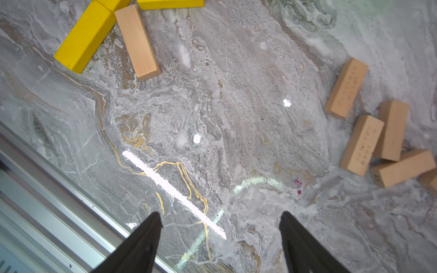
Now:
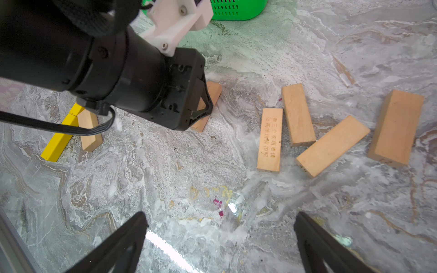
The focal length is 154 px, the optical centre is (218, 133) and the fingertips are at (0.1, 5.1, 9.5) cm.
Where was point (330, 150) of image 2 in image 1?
[405, 172]
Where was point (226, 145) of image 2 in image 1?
[316, 134]
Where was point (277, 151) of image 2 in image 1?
[367, 160]
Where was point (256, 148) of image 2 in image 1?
[344, 148]
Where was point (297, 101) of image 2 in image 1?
[398, 121]
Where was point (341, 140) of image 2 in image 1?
[415, 167]
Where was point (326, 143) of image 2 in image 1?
[404, 166]
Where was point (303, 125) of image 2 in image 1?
[395, 145]
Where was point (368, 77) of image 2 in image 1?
out of view
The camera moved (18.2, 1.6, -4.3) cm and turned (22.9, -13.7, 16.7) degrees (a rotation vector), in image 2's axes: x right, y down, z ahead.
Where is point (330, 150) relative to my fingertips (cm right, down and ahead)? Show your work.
Same point in image 1: (405, 172)
Lens distortion: small
With the camera's turn undone = (405, 172) rotated by (-22.9, 13.7, -16.7) degrees = (607, 180)
Shift in x = 607 - 330 = 277 px
Pixels from centre = 607 - 218 = 389 px
Depth = (focal length * move right - pixels from centre * move ahead) / shift = (154 * 18.2 - 389 * (-4.3)) / 277 = (2802.8 - (-1672.7)) / 277 = 4475.5 / 277 = 16.2 cm
Right of the camera: about 11.8 cm
Down from the camera: about 1.6 cm
From the fingertips = (right, down, depth) - fingertips = (11.8, 1.6, 16.2) - (0.1, 5.1, 9.5) = (11.7, -3.5, 6.7) cm
Would closing now pinch that exact spot? no
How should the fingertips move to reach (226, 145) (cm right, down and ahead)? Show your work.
Same point in image 1: (316, 134)
Lens distortion: small
With the camera's turn undone = (316, 134) rotated by (-22.9, 13.7, -16.7) degrees = (391, 162)
Shift in x = 391 - 226 = 165 px
Pixels from centre = 391 - 218 = 173 px
Depth = (focal length * move right - pixels from centre * move ahead) / shift = (154 * 18.2 - 173 * (-4.3)) / 165 = (2802.8 - (-743.9)) / 165 = 3546.7 / 165 = 21.5 cm
Right of the camera: about 1.1 cm
Down from the camera: about 1.5 cm
From the fingertips = (right, down, depth) - fingertips = (1.1, 1.5, 21.5) - (0.1, 5.1, 9.5) = (1.0, -3.6, 12.0) cm
Would closing now pinch that exact spot? no
